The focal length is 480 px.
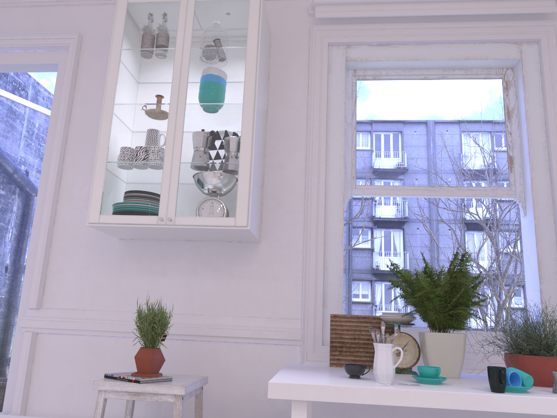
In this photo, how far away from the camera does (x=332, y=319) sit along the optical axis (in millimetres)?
2248

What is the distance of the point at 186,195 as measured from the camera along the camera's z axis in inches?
93.5

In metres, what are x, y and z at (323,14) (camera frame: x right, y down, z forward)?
(0.27, -1.16, 2.88)

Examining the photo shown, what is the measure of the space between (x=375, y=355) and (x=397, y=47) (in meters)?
1.98

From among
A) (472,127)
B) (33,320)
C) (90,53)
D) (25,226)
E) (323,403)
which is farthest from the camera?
(25,226)

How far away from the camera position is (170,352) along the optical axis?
8.52 ft

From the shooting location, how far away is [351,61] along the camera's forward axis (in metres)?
2.94

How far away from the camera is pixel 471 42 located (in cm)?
288

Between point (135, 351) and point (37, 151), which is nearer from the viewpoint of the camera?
point (135, 351)

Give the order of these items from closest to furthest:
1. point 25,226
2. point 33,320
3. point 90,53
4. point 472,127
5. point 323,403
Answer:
point 323,403 → point 33,320 → point 472,127 → point 90,53 → point 25,226

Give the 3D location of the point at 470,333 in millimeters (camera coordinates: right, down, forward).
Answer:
(996, 648, 2505)

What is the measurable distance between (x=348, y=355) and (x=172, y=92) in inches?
62.1

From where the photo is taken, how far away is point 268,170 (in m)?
2.78

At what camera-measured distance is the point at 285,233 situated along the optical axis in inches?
106

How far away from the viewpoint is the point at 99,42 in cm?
309

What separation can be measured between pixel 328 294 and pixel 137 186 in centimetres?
115

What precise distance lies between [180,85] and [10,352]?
2488mm

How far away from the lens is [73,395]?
259 cm

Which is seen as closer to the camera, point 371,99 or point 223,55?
point 223,55

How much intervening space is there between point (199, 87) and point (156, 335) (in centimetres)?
125

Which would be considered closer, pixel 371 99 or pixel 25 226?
pixel 371 99

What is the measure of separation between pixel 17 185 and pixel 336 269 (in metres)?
2.61

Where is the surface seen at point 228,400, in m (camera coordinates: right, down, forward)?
(-0.26, 1.00, 2.51)
